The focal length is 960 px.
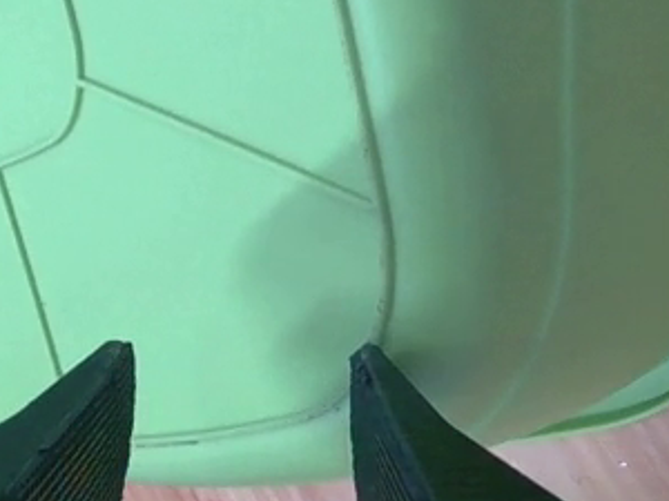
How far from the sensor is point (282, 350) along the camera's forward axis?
159 millimetres

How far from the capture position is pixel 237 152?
15.3 cm

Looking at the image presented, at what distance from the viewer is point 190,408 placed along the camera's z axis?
17.6 cm

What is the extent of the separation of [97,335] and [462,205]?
0.09m

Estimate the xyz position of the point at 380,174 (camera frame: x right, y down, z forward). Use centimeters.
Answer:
(0.6, -1.1, 13.8)

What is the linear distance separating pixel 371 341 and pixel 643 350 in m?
0.06

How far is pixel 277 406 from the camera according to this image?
6.43 inches

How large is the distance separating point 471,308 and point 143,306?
6.6 cm

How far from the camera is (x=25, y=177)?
19.1 cm

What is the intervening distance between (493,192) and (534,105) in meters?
0.01

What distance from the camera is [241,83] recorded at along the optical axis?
0.15m

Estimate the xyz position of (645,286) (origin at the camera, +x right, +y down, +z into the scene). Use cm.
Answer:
(5.3, 0.6, 16.9)

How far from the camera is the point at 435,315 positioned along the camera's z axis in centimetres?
14.3

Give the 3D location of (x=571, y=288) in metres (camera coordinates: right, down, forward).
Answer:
(0.037, 0.006, 0.155)

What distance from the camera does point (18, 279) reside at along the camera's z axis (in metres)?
0.20

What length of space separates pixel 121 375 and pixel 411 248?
0.04 meters

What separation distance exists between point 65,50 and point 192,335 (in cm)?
5.8

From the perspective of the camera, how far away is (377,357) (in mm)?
136
